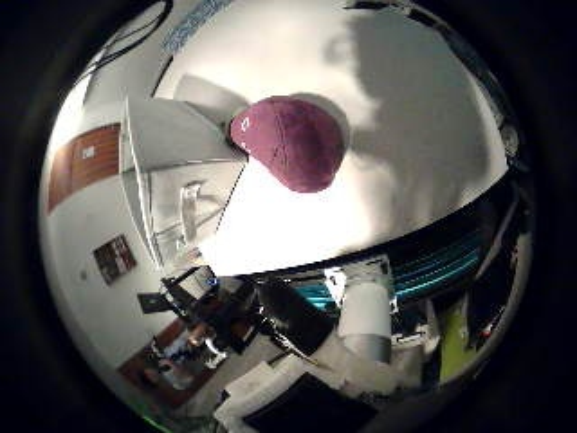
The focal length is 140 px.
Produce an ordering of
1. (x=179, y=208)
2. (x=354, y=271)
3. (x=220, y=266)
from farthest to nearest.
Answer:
(x=220, y=266), (x=354, y=271), (x=179, y=208)

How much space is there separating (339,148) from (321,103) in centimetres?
9.5

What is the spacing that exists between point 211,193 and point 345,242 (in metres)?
0.220

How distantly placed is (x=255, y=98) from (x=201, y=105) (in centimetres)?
15.6

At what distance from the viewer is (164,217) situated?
14.0cm

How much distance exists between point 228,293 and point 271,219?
1312mm

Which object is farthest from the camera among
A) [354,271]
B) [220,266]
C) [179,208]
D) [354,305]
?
[220,266]

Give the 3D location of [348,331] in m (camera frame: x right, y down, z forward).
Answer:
(0.094, 0.177, 0.150)

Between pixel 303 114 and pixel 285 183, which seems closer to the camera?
pixel 303 114

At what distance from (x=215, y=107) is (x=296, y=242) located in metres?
0.303

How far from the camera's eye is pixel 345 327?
161mm

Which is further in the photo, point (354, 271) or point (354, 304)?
point (354, 271)

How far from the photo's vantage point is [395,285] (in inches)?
8.38

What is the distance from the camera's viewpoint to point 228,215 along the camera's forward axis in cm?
27.8

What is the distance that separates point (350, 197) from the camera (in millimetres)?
169

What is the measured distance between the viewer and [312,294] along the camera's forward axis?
31.6 cm

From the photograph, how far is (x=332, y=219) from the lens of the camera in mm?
189

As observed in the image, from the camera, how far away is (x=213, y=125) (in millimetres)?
213

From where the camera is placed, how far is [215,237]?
32.7cm

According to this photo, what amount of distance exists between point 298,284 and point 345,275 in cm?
12.9

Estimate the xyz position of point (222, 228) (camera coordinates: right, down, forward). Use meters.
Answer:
(-0.149, 0.035, 0.301)

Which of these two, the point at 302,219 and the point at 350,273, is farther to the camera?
the point at 350,273

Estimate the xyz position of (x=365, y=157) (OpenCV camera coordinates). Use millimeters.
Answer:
(97, -68, 145)
